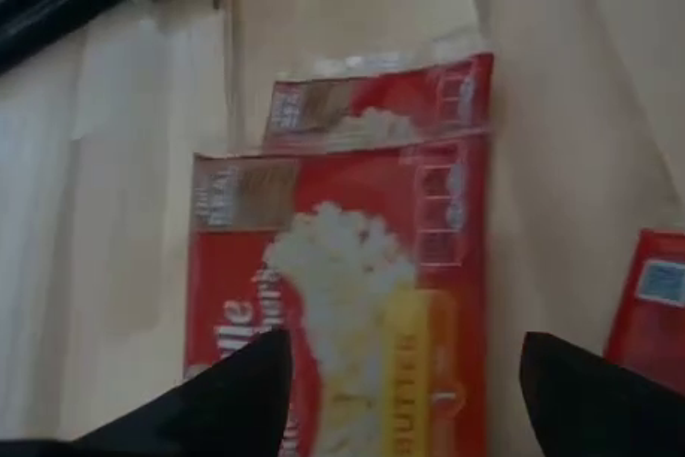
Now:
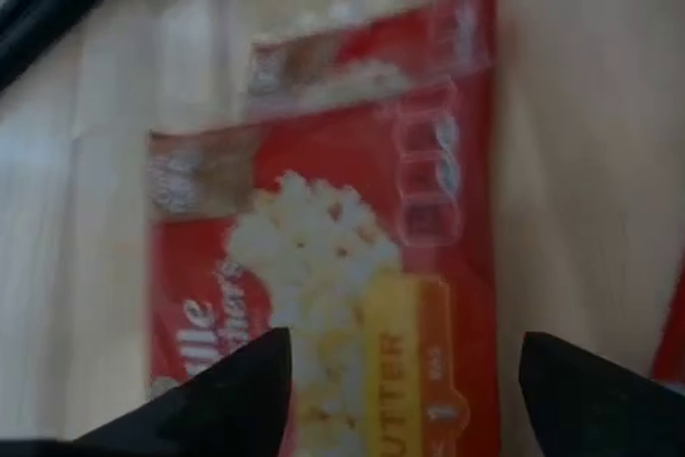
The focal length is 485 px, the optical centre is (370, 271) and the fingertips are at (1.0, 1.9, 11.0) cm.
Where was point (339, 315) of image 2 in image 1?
[363, 318]
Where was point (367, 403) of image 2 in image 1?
[384, 388]
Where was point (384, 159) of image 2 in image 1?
[405, 197]
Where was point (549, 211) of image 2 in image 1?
[525, 245]
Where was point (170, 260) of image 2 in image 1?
[209, 265]
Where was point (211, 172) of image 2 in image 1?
[252, 194]
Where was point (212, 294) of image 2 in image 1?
[251, 297]
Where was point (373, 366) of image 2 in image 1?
[390, 359]
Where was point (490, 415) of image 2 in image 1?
[480, 400]
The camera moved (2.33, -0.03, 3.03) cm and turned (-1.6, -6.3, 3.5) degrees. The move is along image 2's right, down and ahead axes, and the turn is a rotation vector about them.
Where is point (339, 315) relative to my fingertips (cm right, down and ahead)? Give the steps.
In image 1: (363, 318)
Lens distortion: small
Corrected for the turn = (363, 318) rotated by (1.6, 6.3, -3.5) degrees = (419, 303)
Shift in x = 419 − 339 = 80 px
Pixels from centre = 419 − 370 = 49 px
Depth = (focal length × move right − pixels from centre × move ahead) ÷ shift = (485 × 2.33 − 49 × 3.03) ÷ 80 = (1130.05 − 148.47) ÷ 80 = 981.58 ÷ 80 = 12.3 cm
Right of the camera = (x − centre x) × depth ÷ focal length = (339 − 370) × 12.3 ÷ 485 = -0.8 cm
Down from the camera = (y − centre y) × depth ÷ focal length = (315 − 271) × 12.3 ÷ 485 = 1.1 cm
Offset = (right, down, depth) − fingertips = (-0.8, 1.1, 12.3) − (1.0, 1.9, 11.0) = (-1.8, -0.8, 1.3) cm
Would the fingertips close on that exact spot? no
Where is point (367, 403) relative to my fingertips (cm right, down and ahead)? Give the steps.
In image 1: (384, 388)
Lens distortion: small
Corrected for the turn = (384, 388) rotated by (1.6, 6.3, -3.5) degrees = (444, 372)
Shift in x = 444 − 367 = 77 px
Pixels from centre = 444 − 370 = 74 px
Depth = (focal length × move right − pixels from centre × move ahead) ÷ shift = (485 × 2.33 − 74 × 3.03) ÷ 77 = (1130.05 − 224.22) ÷ 77 = 905.83 ÷ 77 = 11.8 cm
Right of the camera = (x − centre x) × depth ÷ focal length = (367 − 370) × 11.8 ÷ 485 = -0.1 cm
Down from the camera = (y − centre y) × depth ÷ focal length = (403 − 271) × 11.8 ÷ 485 = 3.2 cm
Offset = (right, down, depth) − fingertips = (-0.1, 3.2, 11.8) − (1.0, 1.9, 11.0) = (-1.1, 1.3, 0.8) cm
Would the fingertips close on that exact spot? maybe
